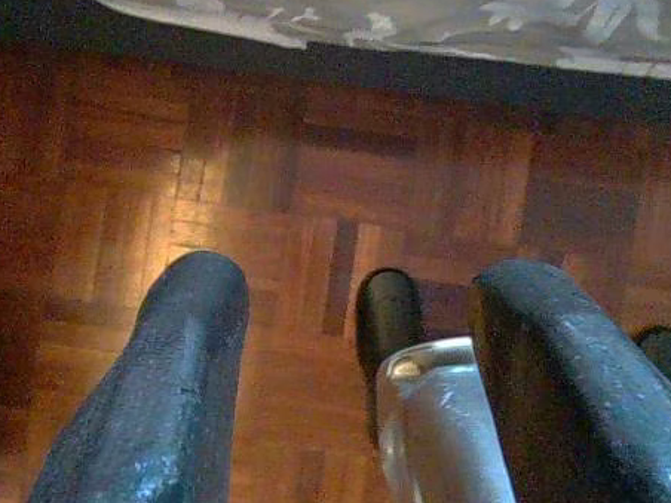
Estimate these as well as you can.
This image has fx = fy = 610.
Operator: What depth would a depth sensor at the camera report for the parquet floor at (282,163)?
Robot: The depth is 65.6 centimeters.
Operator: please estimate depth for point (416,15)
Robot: Looks like 39.8 centimeters.
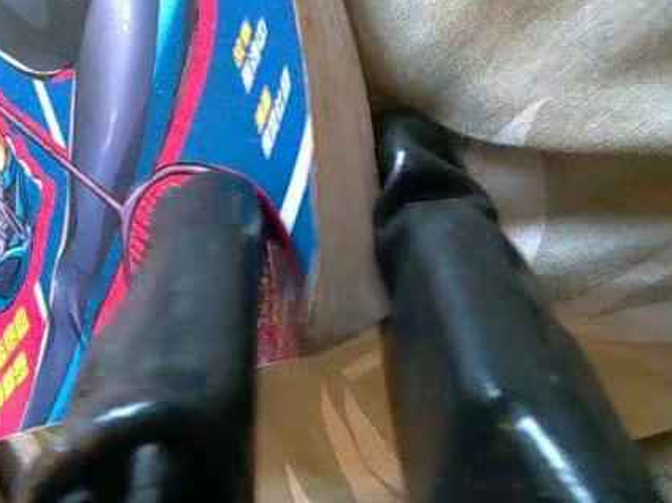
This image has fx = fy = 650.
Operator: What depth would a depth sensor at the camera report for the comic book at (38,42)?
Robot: The depth is 12.8 centimeters.
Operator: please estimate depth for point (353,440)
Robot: Looks like 13.4 centimeters.
